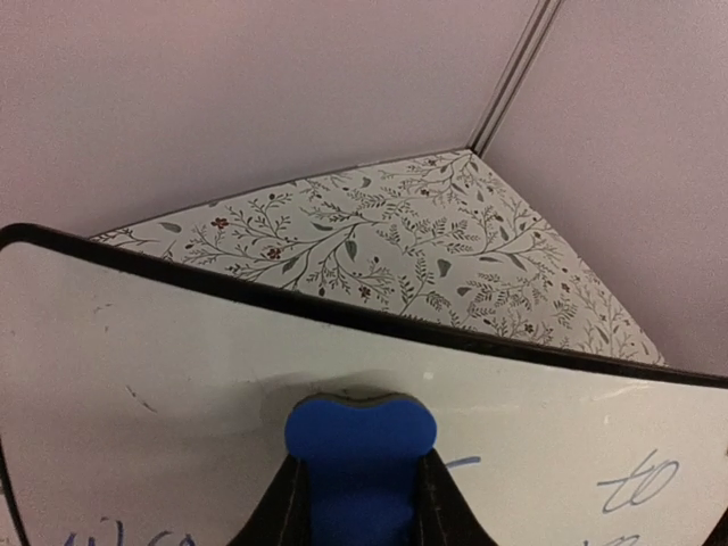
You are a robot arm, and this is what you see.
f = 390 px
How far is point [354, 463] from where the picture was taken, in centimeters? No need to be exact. 8 centimeters or so.
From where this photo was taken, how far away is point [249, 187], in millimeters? It's roughly 481 millimeters from the lens.
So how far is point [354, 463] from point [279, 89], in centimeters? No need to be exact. Best guess: 40 centimeters.
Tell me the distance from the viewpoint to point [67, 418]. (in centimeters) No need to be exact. 9 centimeters, roughly.
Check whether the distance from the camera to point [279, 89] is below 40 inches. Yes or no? yes
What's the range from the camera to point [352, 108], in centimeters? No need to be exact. Point [352, 108] sits about 48 centimeters away.
